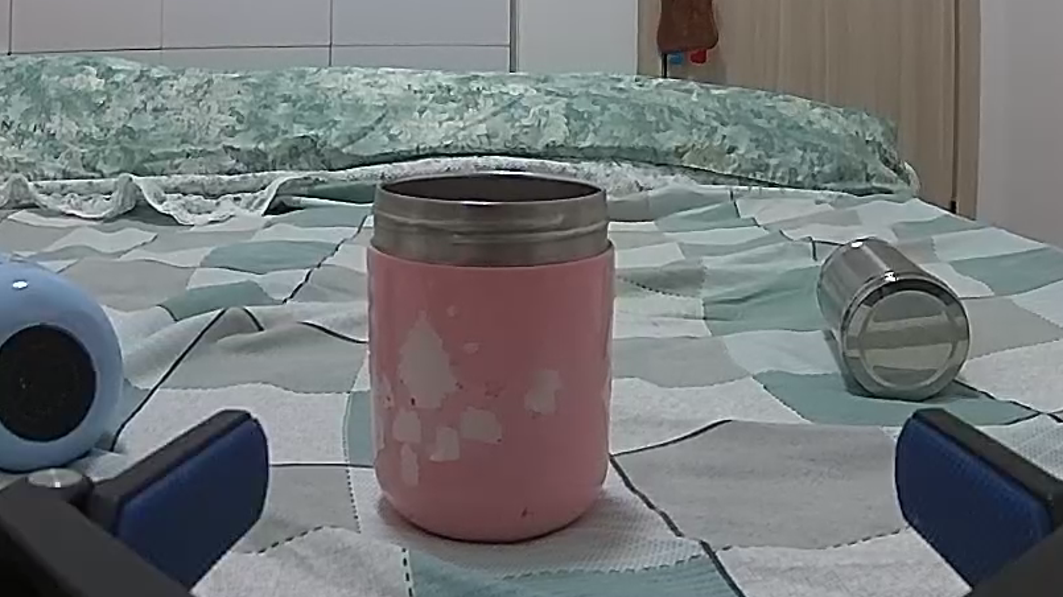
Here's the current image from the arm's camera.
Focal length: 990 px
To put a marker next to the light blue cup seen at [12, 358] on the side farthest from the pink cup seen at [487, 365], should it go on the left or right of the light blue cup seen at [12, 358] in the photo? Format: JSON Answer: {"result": "left"}
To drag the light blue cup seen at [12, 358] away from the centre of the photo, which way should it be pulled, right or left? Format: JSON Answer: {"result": "left"}
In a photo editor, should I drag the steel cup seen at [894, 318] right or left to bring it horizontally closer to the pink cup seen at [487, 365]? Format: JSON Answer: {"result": "left"}
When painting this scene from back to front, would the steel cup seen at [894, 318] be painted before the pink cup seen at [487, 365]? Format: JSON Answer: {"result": "yes"}
